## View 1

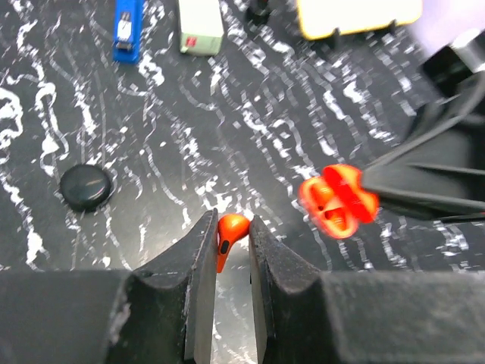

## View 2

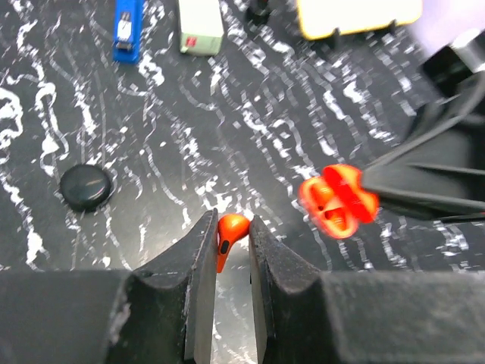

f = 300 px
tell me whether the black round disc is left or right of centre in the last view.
Left.
